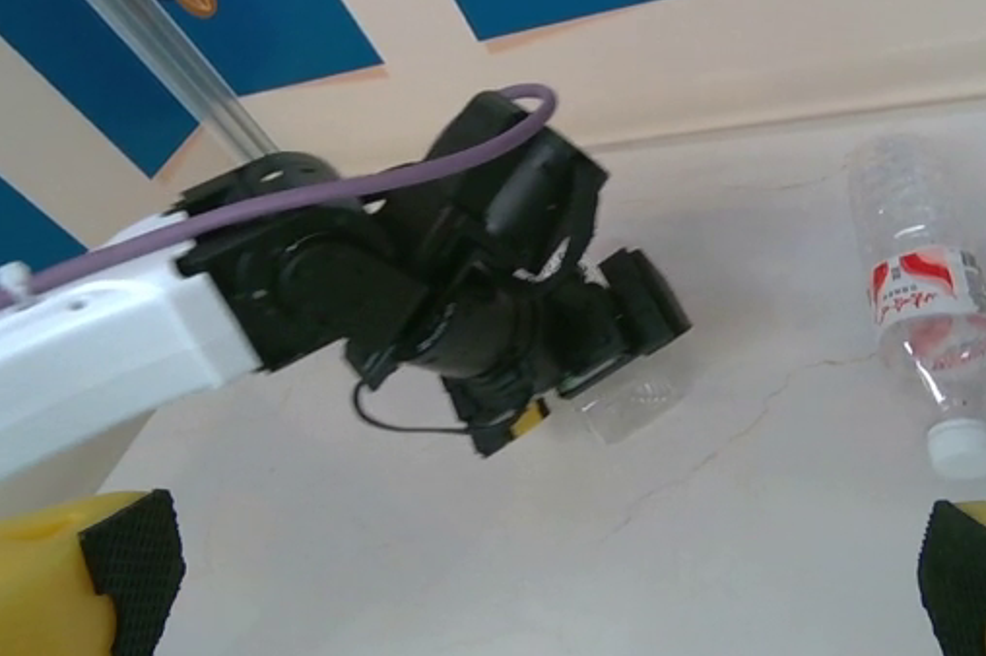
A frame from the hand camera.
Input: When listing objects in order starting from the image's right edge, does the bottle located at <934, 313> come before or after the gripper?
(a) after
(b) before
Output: b
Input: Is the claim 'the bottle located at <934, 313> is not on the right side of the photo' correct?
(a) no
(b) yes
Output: a
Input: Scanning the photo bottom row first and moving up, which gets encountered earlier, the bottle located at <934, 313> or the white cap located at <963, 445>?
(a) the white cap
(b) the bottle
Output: a
